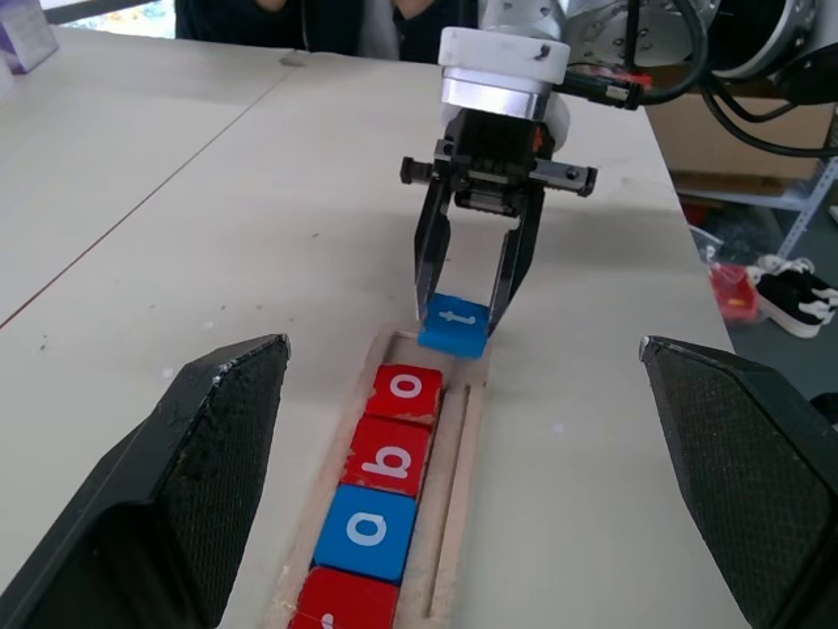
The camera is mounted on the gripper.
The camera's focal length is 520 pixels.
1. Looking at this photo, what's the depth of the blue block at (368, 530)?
Around 0.180 m.
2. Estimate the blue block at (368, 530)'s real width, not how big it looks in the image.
Around 0.031 m.
